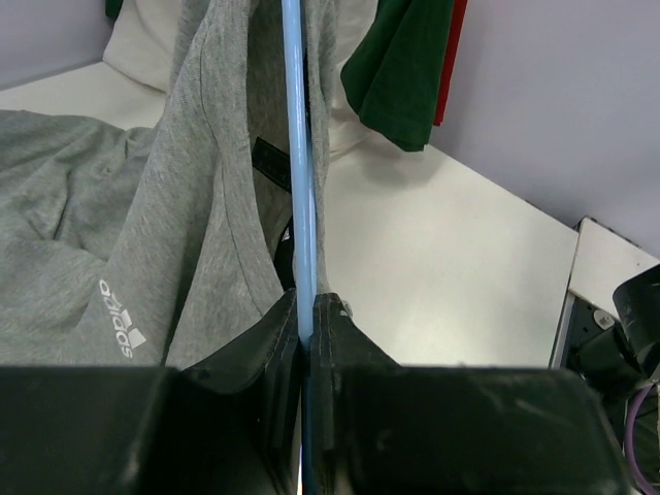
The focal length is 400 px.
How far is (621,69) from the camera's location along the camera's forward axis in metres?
0.519

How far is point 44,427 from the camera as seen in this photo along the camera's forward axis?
0.031 m

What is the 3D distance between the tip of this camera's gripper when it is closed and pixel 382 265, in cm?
31.8

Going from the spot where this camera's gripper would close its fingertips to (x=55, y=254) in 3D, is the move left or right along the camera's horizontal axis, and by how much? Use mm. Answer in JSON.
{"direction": "left", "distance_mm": 217}

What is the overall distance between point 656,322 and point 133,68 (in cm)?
66.3

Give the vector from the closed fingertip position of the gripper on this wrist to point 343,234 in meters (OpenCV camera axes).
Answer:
(0.027, -0.040, 0.324)

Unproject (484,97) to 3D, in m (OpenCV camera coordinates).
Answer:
(0.248, -0.245, 0.626)

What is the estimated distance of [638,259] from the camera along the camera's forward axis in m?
0.600

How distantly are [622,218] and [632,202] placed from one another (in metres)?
0.029

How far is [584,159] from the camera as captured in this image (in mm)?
599

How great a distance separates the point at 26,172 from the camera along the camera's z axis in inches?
15.32

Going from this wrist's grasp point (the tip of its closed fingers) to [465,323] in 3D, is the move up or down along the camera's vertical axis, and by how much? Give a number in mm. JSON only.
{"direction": "down", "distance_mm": 59}

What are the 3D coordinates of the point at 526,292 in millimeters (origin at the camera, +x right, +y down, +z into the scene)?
(248, 47, 495)

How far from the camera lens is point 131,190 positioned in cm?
38.0

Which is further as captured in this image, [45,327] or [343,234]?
[343,234]

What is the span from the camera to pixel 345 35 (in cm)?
49.0

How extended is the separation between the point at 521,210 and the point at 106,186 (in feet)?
1.805

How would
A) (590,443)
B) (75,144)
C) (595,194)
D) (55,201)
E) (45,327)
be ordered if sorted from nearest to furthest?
(590,443)
(45,327)
(55,201)
(75,144)
(595,194)

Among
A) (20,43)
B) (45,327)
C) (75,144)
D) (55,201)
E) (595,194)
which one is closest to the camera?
(45,327)

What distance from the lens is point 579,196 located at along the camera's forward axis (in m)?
0.632

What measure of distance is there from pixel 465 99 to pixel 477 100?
0.064 feet

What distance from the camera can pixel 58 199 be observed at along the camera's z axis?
379 mm

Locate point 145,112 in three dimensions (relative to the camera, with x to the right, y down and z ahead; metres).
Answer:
(-0.233, -0.183, 0.518)

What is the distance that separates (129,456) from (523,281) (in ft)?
1.788

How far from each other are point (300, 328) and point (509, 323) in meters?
0.413

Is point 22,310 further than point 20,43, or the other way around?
point 20,43

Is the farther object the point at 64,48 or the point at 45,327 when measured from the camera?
the point at 64,48
